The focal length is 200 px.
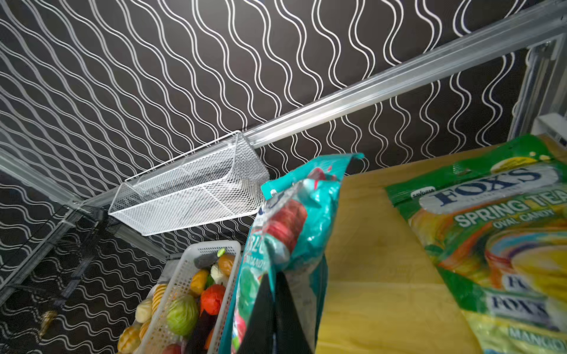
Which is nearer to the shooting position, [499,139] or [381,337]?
[381,337]

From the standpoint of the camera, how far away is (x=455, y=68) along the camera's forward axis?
264mm

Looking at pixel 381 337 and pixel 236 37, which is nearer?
pixel 381 337

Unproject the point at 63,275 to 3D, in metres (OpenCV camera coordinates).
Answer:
(-0.699, 0.326, 0.658)

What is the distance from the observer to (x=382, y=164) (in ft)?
1.417

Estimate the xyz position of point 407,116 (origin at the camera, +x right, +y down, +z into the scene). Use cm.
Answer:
(24.2, -9.3, 35.6)

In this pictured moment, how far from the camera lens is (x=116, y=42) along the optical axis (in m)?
0.354

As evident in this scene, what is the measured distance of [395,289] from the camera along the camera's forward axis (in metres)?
0.181

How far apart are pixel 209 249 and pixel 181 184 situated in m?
0.300

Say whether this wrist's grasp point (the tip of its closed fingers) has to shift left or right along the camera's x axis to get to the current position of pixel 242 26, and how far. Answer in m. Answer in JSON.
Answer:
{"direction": "left", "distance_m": 0.046}

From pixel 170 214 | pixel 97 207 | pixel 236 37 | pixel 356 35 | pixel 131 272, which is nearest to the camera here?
pixel 356 35

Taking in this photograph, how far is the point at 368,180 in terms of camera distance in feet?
0.885

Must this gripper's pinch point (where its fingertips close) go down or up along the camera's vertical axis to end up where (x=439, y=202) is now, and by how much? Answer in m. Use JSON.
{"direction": "up", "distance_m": 0.023}

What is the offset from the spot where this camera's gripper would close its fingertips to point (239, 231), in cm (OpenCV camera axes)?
(-12.5, 15.6, 64.2)

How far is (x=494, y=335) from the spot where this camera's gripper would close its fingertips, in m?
0.152

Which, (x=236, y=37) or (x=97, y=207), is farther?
(x=97, y=207)

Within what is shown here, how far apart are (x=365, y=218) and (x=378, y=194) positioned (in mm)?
35

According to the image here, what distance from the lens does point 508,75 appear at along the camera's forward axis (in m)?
0.291

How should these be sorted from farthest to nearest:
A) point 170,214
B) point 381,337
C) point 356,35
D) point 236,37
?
point 170,214, point 236,37, point 356,35, point 381,337

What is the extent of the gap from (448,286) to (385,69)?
0.285 m

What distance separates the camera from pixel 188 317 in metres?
0.577

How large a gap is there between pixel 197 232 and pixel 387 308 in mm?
746

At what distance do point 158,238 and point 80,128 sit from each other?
1.752ft

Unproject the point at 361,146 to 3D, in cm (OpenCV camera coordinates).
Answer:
(18.5, -5.0, 41.4)

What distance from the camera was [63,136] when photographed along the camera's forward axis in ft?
1.764

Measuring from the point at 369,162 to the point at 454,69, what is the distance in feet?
0.680

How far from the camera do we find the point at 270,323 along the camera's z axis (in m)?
0.065
